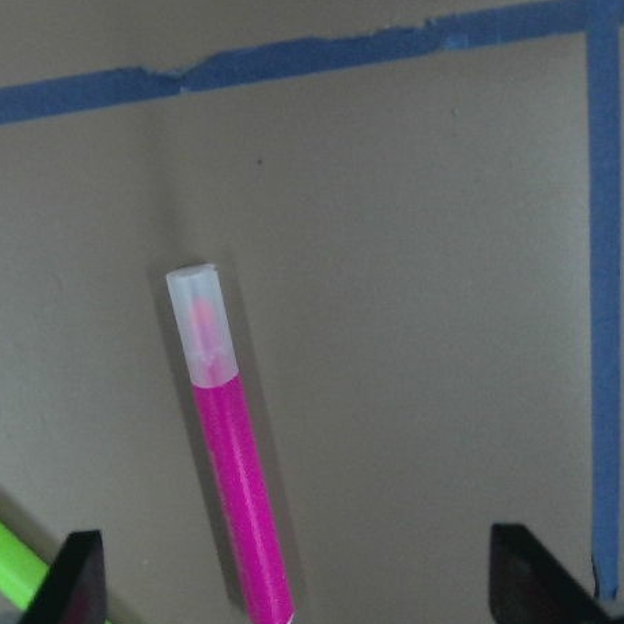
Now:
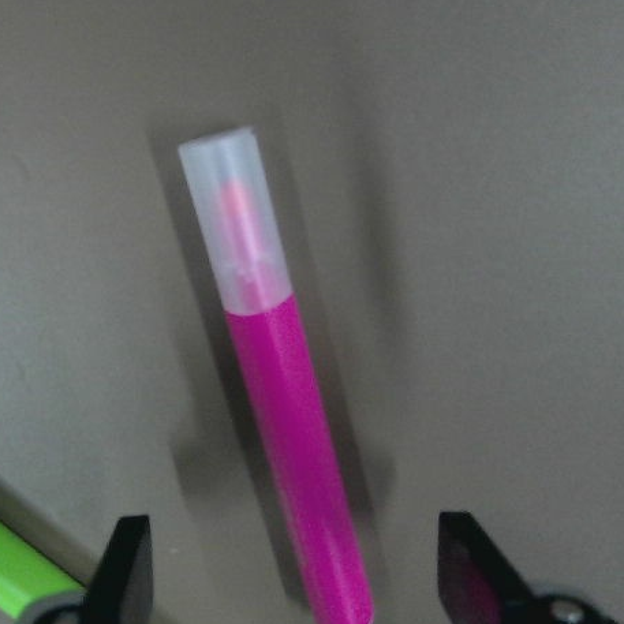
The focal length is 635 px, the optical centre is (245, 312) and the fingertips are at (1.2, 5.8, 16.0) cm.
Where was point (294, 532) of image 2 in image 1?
[235, 548]
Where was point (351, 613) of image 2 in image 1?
[276, 611]
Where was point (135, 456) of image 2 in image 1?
[121, 487]
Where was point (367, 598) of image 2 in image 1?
[289, 599]
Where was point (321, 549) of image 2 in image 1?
[255, 560]
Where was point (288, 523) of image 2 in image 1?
[234, 543]
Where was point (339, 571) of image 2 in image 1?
[268, 577]
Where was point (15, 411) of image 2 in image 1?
[36, 450]
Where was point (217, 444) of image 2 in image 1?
[182, 479]
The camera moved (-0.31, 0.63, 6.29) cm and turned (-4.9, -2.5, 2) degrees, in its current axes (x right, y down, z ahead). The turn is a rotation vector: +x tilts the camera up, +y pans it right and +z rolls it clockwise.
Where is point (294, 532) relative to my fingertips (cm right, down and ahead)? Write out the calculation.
Match in image 1: (235, 548)
Lens distortion: small
With the camera's turn undone = (235, 548) rotated by (4.9, 2.5, -2) degrees = (270, 488)
Disparity in y = 488 − 532 = -44 px
Pixels from centre = 488 − 312 = 176 px
Depth = (focal length × move down − pixels from centre × move ahead) / disparity = (635 × 0.63 − 176 × 6.29) / (-44) = (400.05 − 1107.04) / (-44) = -706.99 / (-44) = 16.1 cm
Right of the camera = (x − centre x) × depth / focal length = (294 − 245) × 16.1 / 635 = 1.2 cm
Down from the camera = (y − centre y) × depth / focal length = (532 − 312) × 16.1 / 635 = 5.6 cm
Offset = (right, down, depth) − fingertips = (1.2, 5.6, 16.1) − (1.2, 5.8, 16.0) = (0.0, -0.2, 0.1) cm
Would closing now pinch that exact spot? yes
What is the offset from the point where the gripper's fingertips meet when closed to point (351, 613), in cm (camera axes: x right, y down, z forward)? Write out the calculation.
Match in image 1: (276, 611)
Lens distortion: small
With the camera's turn undone = (276, 611) rotated by (4.9, 2.5, -2) degrees = (311, 546)
Disparity in y = 546 − 613 = -67 px
Pixels from centre = 546 − 312 = 234 px
Depth = (focal length × move down − pixels from centre × move ahead) / disparity = (635 × 0.63 − 234 × 6.29) / (-67) = (400.05 − 1471.86) / (-67) = -1071.81 / (-67) = 16.0 cm
Right of the camera = (x − centre x) × depth / focal length = (351 − 245) × 16.0 / 635 = 2.7 cm
Down from the camera = (y − centre y) × depth / focal length = (613 − 312) × 16.0 / 635 = 7.6 cm
Offset = (right, down, depth) − fingertips = (2.7, 7.6, 16.0) − (1.2, 5.8, 16.0) = (1.5, 1.8, 0.0) cm
Would closing now pinch that exact spot? no
